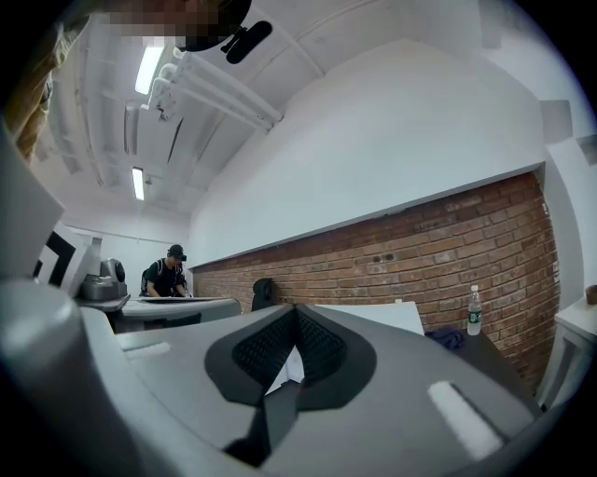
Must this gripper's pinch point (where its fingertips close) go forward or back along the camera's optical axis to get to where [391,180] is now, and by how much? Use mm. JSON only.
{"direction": "forward", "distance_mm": 488}

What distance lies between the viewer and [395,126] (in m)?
0.581

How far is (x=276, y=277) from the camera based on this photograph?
119.4cm

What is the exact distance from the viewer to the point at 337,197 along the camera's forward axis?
2.565 feet

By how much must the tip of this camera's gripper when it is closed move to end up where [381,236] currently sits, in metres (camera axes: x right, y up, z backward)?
(0.479, 0.045, -0.610)

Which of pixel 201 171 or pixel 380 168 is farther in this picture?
pixel 201 171

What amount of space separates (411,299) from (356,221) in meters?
0.514

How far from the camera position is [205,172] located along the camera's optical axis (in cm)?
228.4

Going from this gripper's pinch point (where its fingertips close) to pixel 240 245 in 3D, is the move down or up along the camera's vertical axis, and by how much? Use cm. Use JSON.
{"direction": "down", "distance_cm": 5.9}

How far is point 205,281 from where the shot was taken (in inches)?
97.71

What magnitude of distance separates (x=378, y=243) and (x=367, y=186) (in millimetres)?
320

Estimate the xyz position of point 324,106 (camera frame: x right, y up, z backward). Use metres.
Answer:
(0.225, 1.090, -0.933)

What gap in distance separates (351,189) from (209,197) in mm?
2794

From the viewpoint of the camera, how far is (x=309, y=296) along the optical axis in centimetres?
95.6

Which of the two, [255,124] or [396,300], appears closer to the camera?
[396,300]

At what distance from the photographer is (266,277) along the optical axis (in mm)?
1281

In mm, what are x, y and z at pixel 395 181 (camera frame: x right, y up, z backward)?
(481, 263, -580)

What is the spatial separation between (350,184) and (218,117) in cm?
199.7

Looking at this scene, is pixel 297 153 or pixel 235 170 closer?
pixel 297 153

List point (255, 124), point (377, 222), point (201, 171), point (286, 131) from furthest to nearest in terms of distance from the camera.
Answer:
point (201, 171)
point (255, 124)
point (286, 131)
point (377, 222)

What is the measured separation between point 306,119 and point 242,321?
4.782 feet

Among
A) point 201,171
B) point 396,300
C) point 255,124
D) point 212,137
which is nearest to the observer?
point 396,300

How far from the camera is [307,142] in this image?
99.3 cm

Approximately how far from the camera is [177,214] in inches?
130.29

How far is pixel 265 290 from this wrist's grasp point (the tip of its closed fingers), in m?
1.092

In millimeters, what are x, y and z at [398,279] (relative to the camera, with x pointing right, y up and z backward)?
(530, -232, -625)

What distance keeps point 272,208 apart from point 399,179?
905 millimetres
